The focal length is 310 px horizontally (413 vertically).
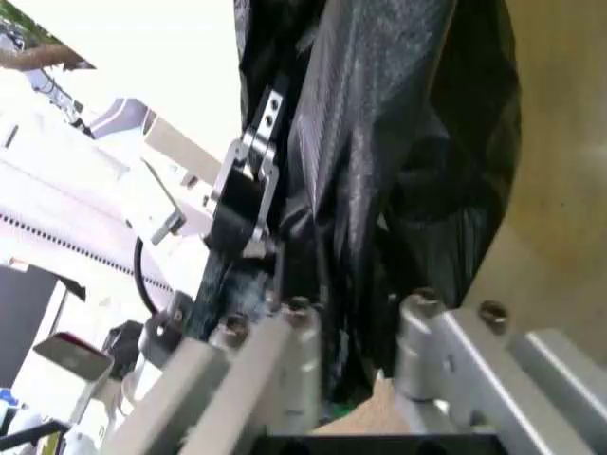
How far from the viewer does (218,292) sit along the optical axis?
7.74 inches

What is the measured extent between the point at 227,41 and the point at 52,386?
420 millimetres

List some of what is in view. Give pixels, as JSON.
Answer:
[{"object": "black film", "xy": [379, 143]}]

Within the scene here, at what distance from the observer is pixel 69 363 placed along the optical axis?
0.636 feet

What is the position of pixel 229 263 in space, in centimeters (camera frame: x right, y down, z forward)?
(-4.4, 1.6, 19.6)

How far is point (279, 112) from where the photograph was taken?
214 millimetres

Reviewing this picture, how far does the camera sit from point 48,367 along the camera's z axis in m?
0.186

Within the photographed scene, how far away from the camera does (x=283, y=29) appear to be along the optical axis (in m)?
0.222

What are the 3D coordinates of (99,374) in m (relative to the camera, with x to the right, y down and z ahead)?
(-0.132, 0.072, 0.201)

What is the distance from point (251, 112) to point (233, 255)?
82 millimetres

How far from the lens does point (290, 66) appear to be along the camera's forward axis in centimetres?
22.7

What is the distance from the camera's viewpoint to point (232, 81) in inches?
21.34

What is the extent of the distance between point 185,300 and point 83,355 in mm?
74

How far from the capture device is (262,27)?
0.219 m

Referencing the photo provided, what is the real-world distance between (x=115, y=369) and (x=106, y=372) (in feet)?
0.047
